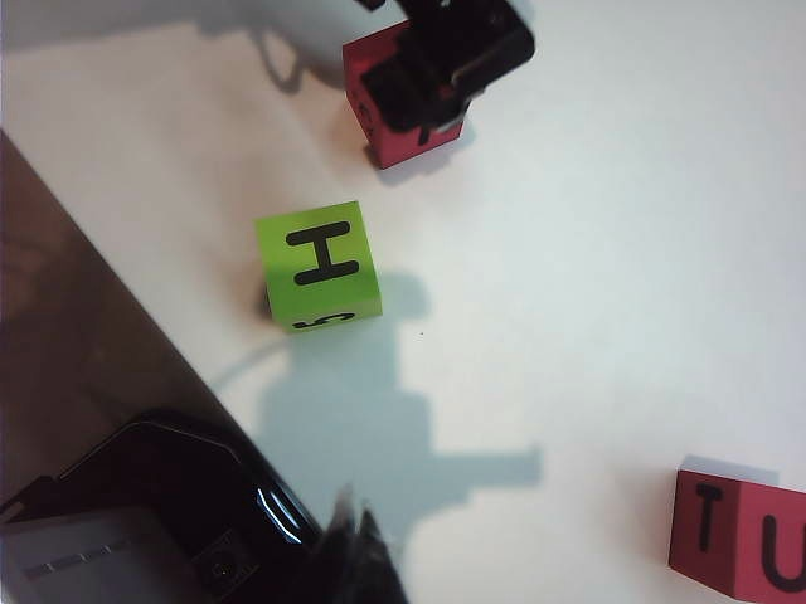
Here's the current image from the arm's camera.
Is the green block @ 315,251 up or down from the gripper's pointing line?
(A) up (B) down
(B)
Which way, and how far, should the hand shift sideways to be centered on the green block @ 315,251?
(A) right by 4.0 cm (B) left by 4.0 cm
(B)
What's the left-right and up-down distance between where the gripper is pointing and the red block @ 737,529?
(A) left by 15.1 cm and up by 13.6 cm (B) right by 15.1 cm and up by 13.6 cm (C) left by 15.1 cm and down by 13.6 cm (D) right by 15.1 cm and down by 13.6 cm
(D)
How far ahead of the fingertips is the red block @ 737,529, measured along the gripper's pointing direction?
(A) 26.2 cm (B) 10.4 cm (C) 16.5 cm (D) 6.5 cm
(B)
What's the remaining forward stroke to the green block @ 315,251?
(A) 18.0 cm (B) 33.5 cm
(A)
